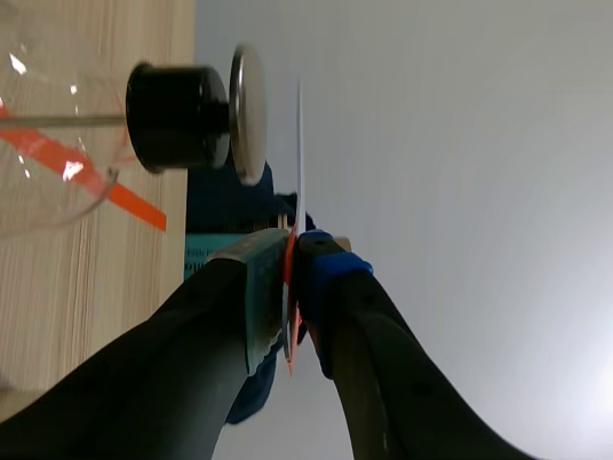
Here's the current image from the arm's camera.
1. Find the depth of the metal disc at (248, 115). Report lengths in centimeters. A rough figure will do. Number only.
16
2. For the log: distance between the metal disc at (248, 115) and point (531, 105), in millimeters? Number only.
983
